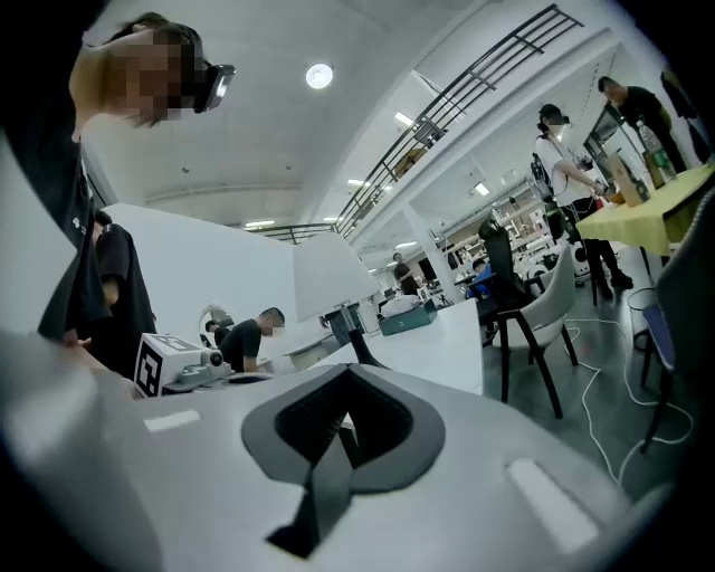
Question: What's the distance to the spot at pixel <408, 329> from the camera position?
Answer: Looks like 68.3 cm.

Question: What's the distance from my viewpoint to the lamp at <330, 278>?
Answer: 32.9 cm.

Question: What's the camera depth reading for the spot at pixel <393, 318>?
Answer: Around 72.3 cm.

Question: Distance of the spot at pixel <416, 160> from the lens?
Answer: Depth: 288.4 cm.

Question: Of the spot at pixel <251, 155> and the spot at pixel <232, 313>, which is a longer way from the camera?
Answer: The spot at pixel <251, 155>, it's more distant.

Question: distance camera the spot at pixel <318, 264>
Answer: It's 34.4 cm away.

